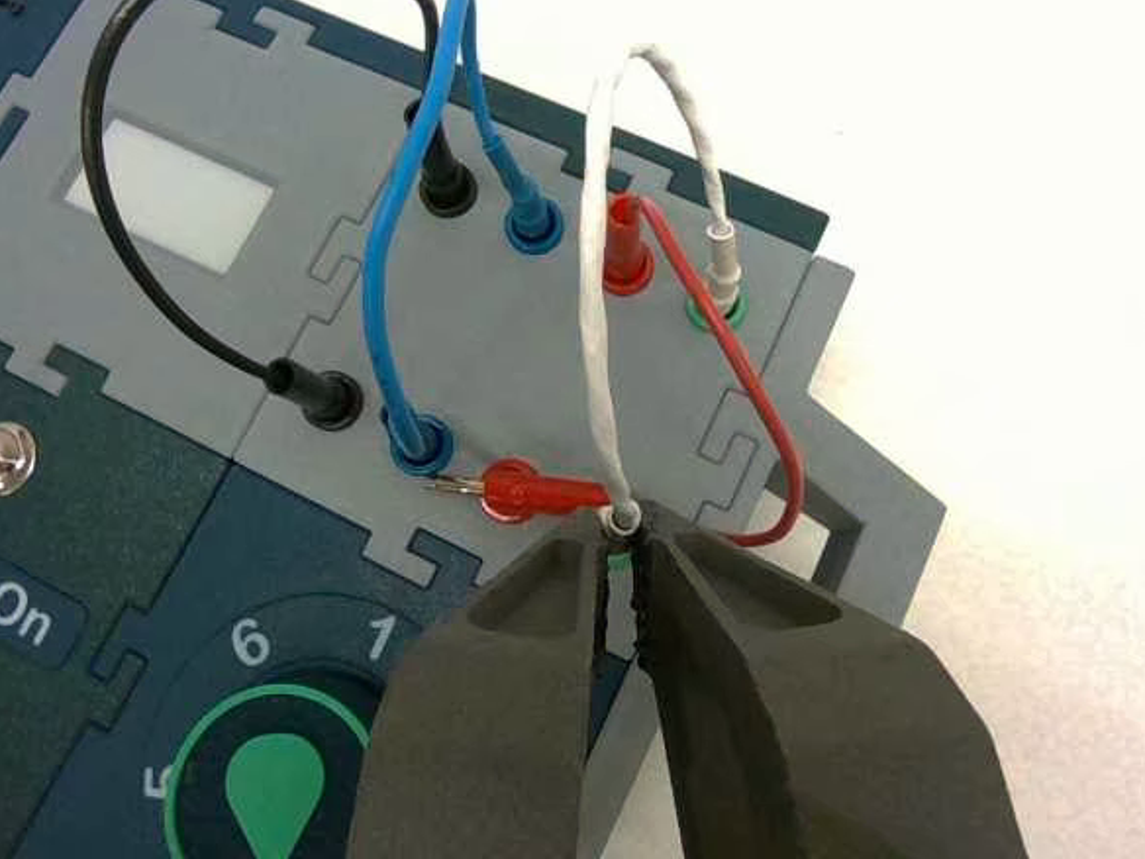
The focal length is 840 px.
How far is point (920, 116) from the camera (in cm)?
29.2
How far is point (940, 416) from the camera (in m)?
0.272
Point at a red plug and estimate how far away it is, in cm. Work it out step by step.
Location: (522, 495)
Opposite edges: (514, 458), (525, 520)
Apparent size = √((525 - 514)² + (520 - 458)²) = 63 px
Physical size ≈ 1.4 cm
Distance = focal length · physical size / apparent size = 840 · 1.4 / 63 = 18.7 cm
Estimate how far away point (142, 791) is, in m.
0.174
